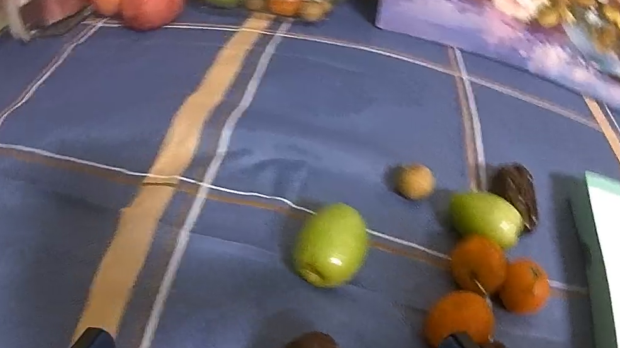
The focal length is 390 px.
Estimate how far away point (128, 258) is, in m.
0.227
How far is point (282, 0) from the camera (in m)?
0.391
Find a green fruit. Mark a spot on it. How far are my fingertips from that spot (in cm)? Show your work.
Where the fingertips would meet: at (272, 318), depth ≈ 13.1 cm
Green fruit: at (330, 244), depth ≈ 20.3 cm
Forward = object depth - fingertip depth = 20.3 - 13.1 = 7.2 cm
Right of the fingertips ≈ 3.1 cm
Down from the fingertips ≈ -2.0 cm
Straight-line distance = √(forward² + right² + down²) = √(7.2² + 3.1² + (-2.0)²) = 8.1 cm
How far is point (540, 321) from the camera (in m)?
0.206
